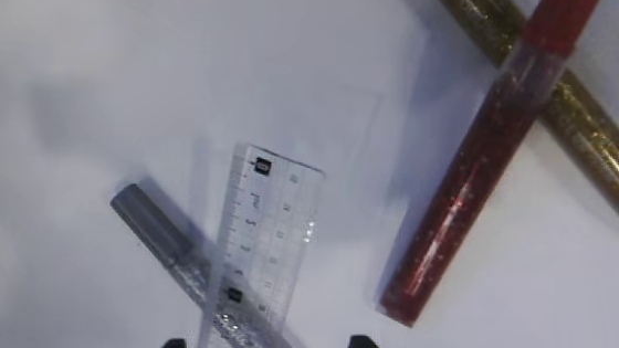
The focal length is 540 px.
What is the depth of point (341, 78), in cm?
17.7
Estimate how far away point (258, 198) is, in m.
0.197
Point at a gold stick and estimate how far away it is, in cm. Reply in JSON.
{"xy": [575, 111], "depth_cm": 15.2}
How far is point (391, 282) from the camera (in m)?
0.187
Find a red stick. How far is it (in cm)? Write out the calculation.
Pixel: (486, 171)
Edges: (465, 139), (508, 163)
Apparent span = √((508 - 465)² + (163 - 139)²) = 49 px
Real span ≈ 1.3 cm
Depth = focal length · real span / apparent span = 540 · 1.3 / 49 = 14.3 cm
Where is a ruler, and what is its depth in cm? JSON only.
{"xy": [254, 282], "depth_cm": 21.0}
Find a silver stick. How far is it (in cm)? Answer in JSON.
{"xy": [188, 260], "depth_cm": 20.4}
